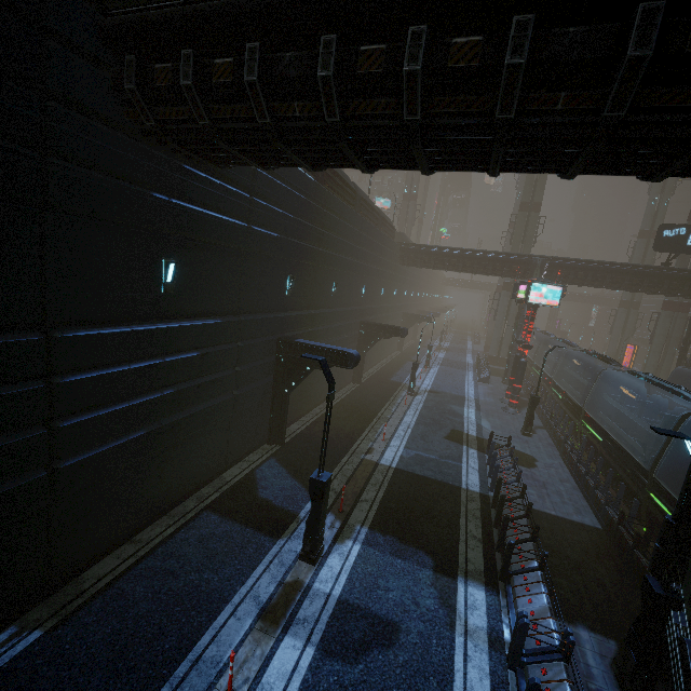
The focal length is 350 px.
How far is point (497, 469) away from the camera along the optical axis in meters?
14.0

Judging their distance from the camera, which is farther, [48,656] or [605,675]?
[605,675]

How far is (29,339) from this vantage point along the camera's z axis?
6328mm

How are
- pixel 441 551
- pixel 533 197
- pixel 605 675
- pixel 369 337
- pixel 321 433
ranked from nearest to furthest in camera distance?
pixel 605 675 → pixel 441 551 → pixel 321 433 → pixel 369 337 → pixel 533 197

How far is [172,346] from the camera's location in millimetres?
9492

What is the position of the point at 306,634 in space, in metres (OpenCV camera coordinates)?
(-0.86, 6.32, 7.56)

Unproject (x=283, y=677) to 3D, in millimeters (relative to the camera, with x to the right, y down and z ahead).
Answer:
(-1203, 6434, 6695)

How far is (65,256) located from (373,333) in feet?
67.3

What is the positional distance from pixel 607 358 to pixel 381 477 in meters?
17.3

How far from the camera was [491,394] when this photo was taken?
95.7 ft

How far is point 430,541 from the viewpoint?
10.9 meters

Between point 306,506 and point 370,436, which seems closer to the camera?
point 306,506

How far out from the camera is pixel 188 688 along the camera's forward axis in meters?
6.32

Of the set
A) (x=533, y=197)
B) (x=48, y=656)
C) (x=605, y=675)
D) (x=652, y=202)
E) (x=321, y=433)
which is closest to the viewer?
(x=48, y=656)

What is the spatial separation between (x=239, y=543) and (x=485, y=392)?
24863mm

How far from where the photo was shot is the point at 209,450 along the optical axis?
1225cm

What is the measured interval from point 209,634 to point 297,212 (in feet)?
45.1

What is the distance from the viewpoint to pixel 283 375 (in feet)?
48.9

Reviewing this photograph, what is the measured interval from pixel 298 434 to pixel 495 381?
24.2 metres

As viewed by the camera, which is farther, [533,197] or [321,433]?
[533,197]

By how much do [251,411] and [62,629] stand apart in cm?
814

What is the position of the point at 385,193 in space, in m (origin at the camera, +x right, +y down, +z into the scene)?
(8.69, -32.57, 74.19)

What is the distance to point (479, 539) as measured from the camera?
37.1 ft
